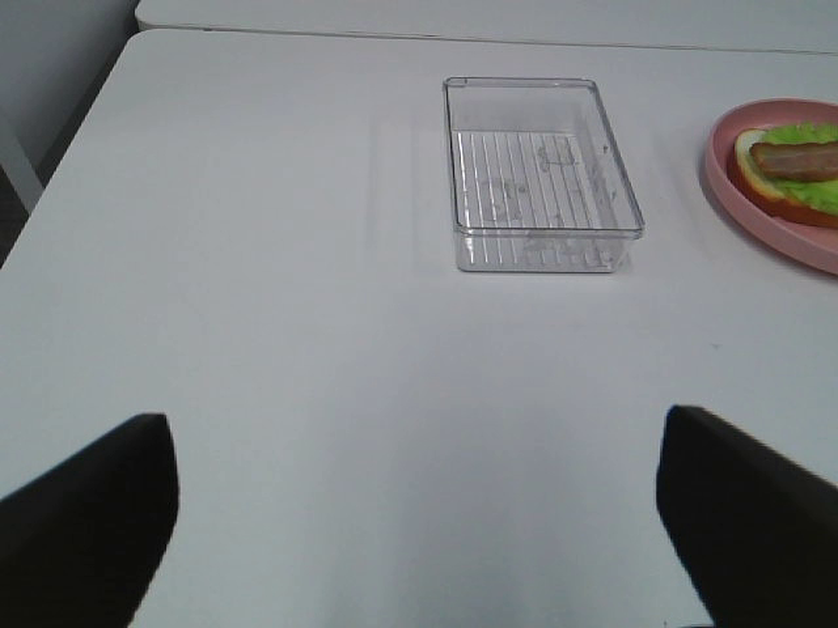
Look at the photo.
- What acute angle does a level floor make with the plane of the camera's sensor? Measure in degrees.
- 38°
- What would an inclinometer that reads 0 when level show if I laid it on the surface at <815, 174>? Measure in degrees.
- 25°
